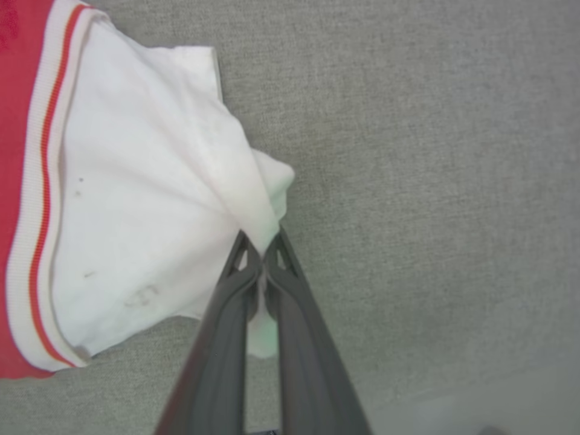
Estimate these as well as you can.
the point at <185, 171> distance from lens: 0.111 metres.
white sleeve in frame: Y.
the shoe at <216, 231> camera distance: Not visible.
